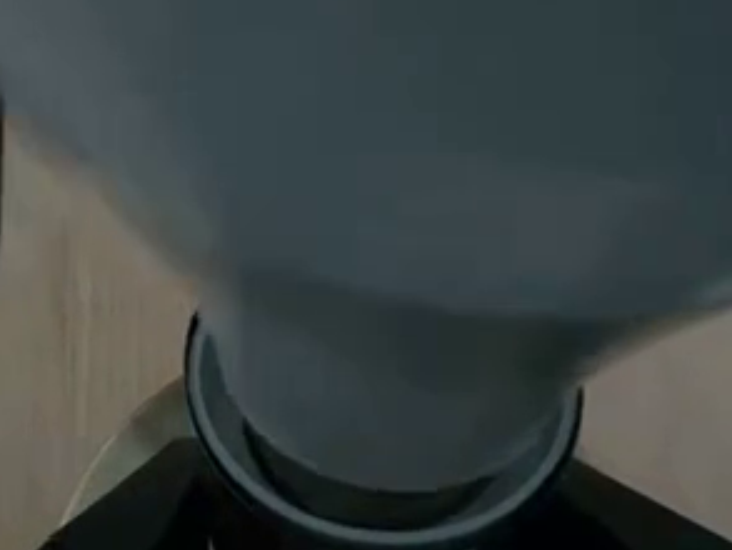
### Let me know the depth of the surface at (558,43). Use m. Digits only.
0.041

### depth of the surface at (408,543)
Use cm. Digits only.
8.1

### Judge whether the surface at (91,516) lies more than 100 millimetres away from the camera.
no

